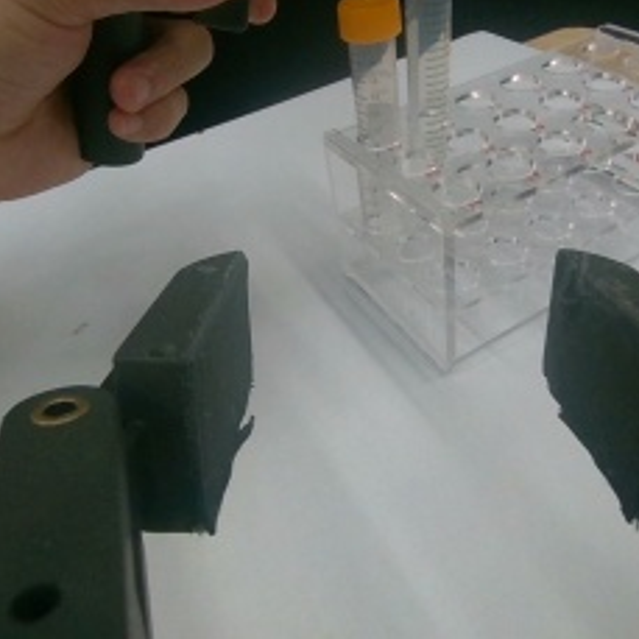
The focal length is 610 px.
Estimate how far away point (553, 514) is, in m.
0.191
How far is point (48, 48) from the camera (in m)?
0.176
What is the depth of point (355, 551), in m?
0.190
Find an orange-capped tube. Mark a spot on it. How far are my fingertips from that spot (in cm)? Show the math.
Where the fingertips would meet: pixel (404, 339), depth ~ 11.2 cm
Orange-capped tube: pixel (366, 9), depth ~ 19.9 cm
Forward = object depth - fingertip depth = 19.9 - 11.2 = 8.7 cm
Right of the fingertips ~ -0.5 cm
Down from the fingertips ~ -10.3 cm
Distance = sqrt(forward**2 + right**2 + down**2) = sqrt(8.7**2 + (-0.5)**2 + (-10.3)**2) = 13.5 cm
